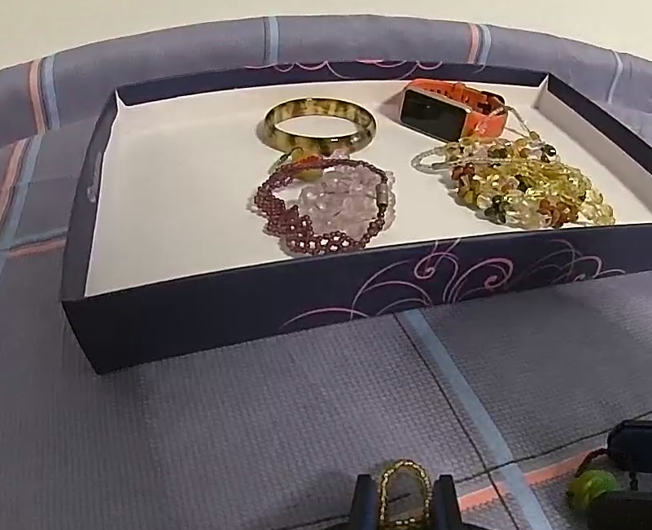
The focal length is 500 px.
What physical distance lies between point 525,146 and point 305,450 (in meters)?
0.227

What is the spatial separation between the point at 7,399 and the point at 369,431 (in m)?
0.120

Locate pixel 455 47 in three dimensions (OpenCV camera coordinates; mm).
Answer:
(98, -183, 377)

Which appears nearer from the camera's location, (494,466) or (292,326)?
(494,466)

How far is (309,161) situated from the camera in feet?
0.719

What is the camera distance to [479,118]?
0.870 feet

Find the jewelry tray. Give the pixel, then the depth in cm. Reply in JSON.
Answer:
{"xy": [398, 277], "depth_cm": 16.1}

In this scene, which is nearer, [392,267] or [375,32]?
[392,267]

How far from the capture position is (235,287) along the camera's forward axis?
0.476 ft

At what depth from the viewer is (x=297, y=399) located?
5.70 inches

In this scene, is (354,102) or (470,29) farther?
(470,29)

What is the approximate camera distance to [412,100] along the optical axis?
0.923 feet

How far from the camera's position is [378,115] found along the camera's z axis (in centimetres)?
30.0

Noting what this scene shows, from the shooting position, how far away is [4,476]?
117 millimetres

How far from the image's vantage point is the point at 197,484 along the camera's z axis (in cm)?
12.2

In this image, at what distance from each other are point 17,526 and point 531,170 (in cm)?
26.0

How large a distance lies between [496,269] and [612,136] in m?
0.186

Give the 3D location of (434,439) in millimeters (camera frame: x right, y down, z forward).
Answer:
(31, 50, 135)

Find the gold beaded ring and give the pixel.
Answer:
(404, 501)
